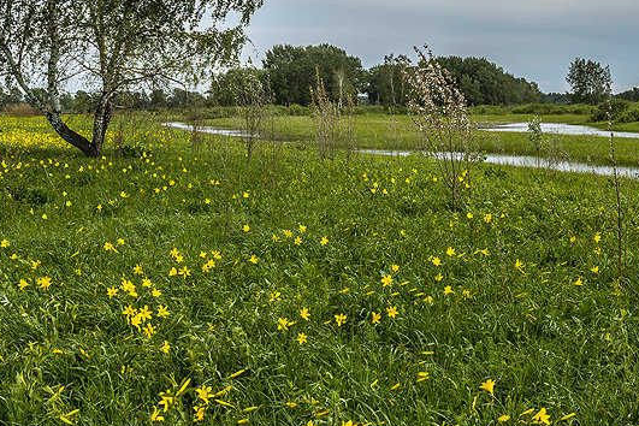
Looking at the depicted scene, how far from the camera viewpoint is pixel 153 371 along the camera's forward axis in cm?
401

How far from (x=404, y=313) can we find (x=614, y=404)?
64.1 inches

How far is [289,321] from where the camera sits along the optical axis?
4.73m

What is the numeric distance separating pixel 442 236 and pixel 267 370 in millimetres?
3699

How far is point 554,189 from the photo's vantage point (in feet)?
36.8

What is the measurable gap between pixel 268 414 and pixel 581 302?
3056mm

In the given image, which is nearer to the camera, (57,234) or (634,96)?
(57,234)

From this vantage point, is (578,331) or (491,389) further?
(578,331)

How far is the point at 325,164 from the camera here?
13568mm

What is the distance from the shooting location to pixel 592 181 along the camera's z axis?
12754mm

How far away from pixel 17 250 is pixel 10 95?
8790 millimetres

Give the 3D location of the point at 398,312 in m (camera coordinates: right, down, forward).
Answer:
(0.61, 0.74, 5.11)

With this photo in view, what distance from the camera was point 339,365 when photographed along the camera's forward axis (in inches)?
164

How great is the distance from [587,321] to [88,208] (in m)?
6.54

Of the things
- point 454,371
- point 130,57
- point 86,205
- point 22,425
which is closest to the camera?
point 22,425

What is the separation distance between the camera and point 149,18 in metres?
13.9

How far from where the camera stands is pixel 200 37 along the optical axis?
1443cm

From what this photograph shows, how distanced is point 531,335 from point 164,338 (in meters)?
2.71

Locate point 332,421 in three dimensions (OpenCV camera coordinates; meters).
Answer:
(0.05, 1.01, 3.32)

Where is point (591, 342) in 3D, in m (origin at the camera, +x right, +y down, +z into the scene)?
(1.92, 0.87, 4.74)

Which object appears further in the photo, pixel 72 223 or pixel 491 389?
pixel 72 223

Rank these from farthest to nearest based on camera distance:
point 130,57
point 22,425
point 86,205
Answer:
point 130,57
point 86,205
point 22,425

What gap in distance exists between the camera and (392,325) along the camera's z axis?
4.90 meters
